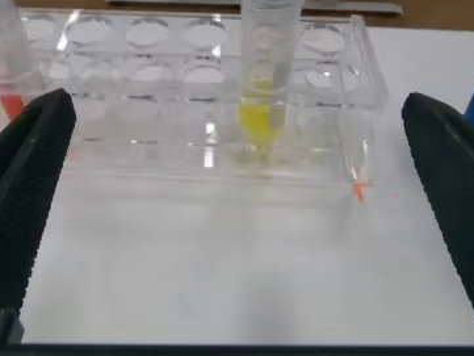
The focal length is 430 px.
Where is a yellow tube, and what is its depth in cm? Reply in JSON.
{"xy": [268, 54], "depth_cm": 21.3}
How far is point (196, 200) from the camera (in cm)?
26.5
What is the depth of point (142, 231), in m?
0.251
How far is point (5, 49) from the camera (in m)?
0.226
